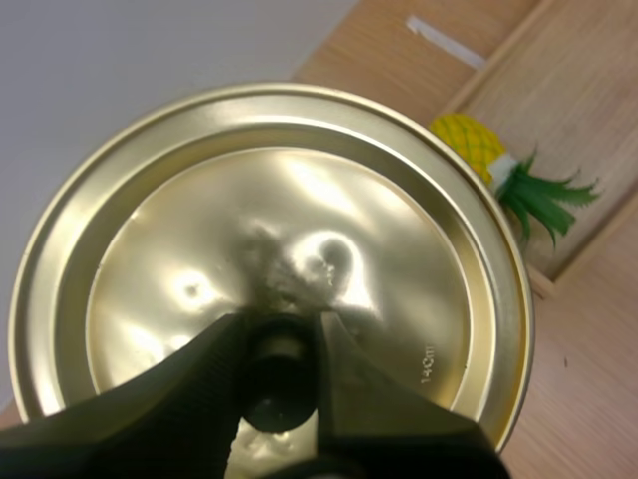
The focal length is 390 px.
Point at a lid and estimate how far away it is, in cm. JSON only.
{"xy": [293, 199], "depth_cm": 13.8}
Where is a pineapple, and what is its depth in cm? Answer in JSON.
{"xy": [523, 194], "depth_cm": 27.2}
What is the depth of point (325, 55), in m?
0.381
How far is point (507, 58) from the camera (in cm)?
33.2
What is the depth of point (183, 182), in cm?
13.8
